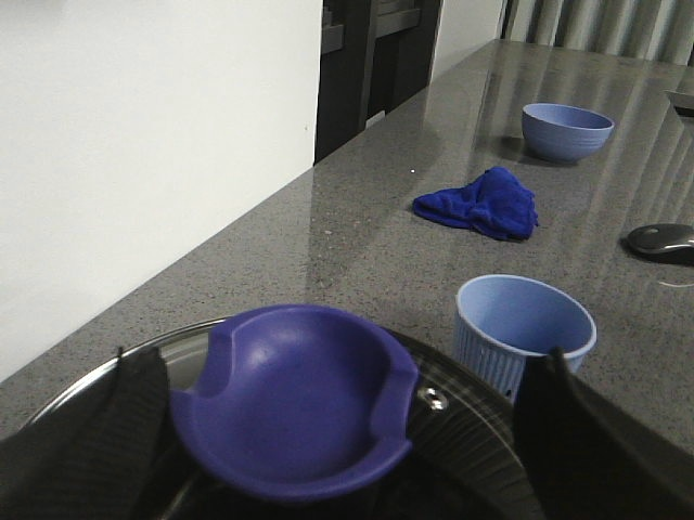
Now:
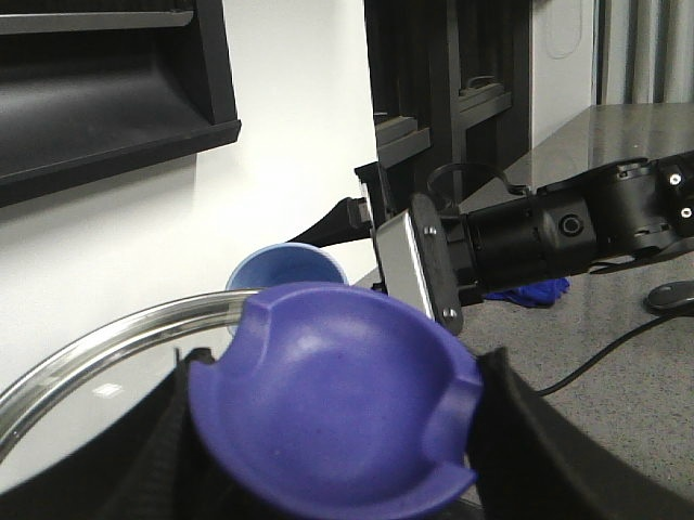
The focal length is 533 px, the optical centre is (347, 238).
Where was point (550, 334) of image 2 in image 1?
[533, 274]
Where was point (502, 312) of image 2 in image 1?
[470, 243]
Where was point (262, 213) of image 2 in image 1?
[174, 61]
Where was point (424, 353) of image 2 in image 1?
moved
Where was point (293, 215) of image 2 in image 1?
[215, 75]
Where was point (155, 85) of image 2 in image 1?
out of view
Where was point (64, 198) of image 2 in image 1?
out of view
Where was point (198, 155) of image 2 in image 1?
out of view
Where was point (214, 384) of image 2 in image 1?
moved
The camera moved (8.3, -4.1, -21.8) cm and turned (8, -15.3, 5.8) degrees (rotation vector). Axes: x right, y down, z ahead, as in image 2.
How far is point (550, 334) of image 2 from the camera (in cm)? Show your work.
Match in image 1: (533, 274)
Lens distortion: small
With the camera's turn undone = (533, 274) rotated by (-8, 15.3, -5.8) degrees = (727, 331)
Parallax in x = 727 − 550 = 177 px
Pixels from centre = 727 − 347 = 380 px
Depth = (focal length × move right − pixels from centre × move ahead) / parallax = (533 × 8.3 − 380 × (-21.8)) / 177 = (4423.9 − (-8284)) / 177 = 12707.9 / 177 = 71.8 cm
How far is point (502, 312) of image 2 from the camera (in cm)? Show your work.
Match in image 1: (470, 243)
Lens distortion: small
With the camera's turn undone = (470, 243) rotated by (-8, 15.3, -5.8) degrees = (640, 301)
Parallax in x = 640 − 502 = 138 px
Pixels from centre = 640 − 347 = 293 px
Depth = (focal length × move right − pixels from centre × move ahead) / parallax = (533 × 8.3 − 293 × (-21.8)) / 138 = (4423.9 − (-6387.4)) / 138 = 10811.3 / 138 = 78.3 cm
